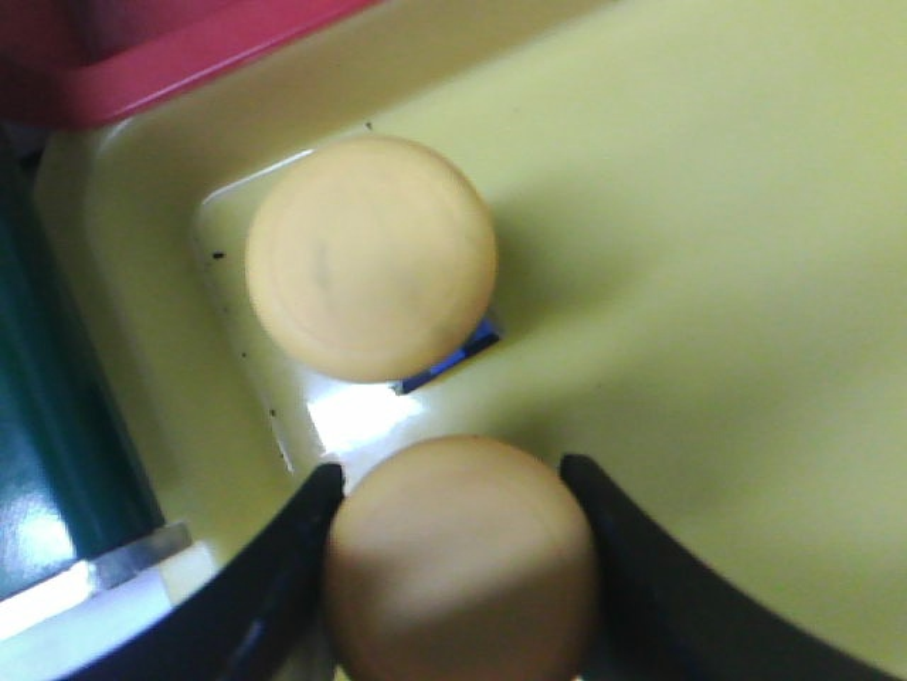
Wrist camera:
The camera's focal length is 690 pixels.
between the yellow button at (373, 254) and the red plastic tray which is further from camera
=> the red plastic tray
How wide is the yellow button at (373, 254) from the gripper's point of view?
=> 37 millimeters
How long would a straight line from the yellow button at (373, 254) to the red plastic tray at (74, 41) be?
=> 137 millimeters
